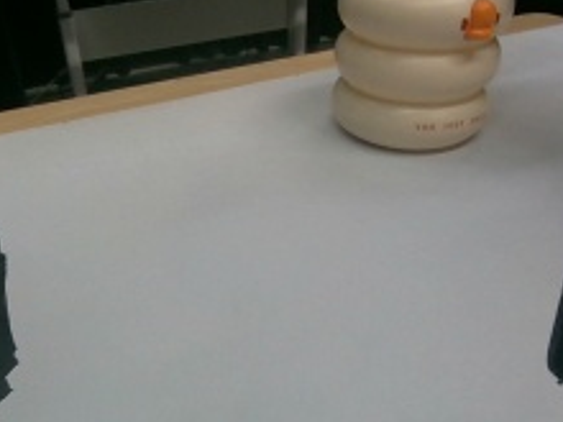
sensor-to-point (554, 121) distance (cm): 40.9
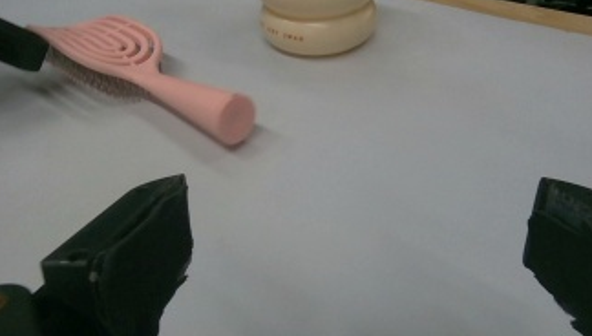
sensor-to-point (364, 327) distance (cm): 16.3
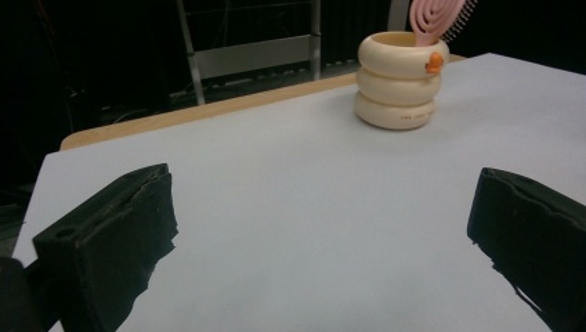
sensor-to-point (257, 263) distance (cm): 21.5
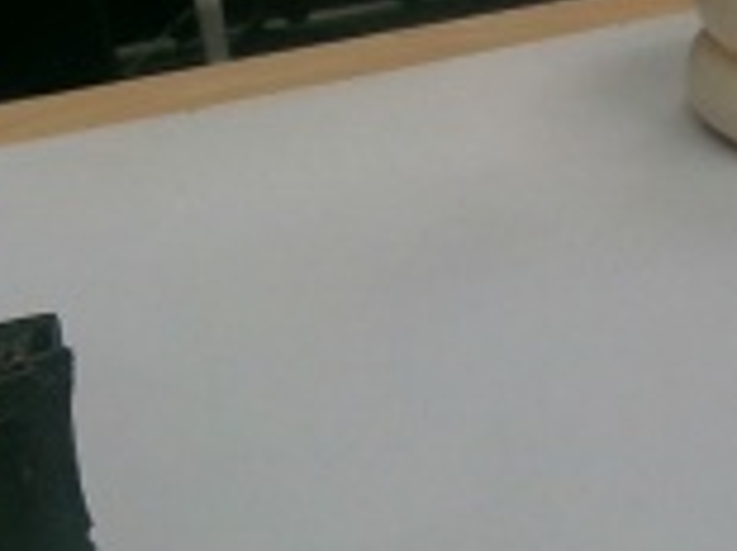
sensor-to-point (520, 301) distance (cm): 29.4
